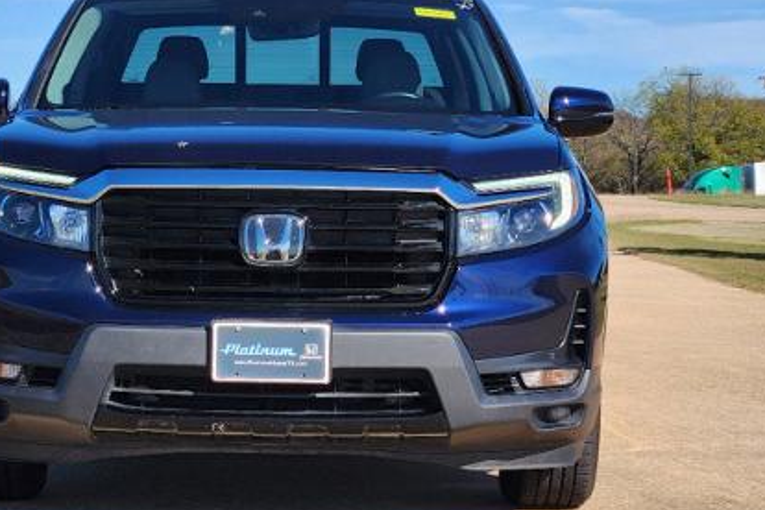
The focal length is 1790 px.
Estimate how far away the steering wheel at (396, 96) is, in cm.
683.8
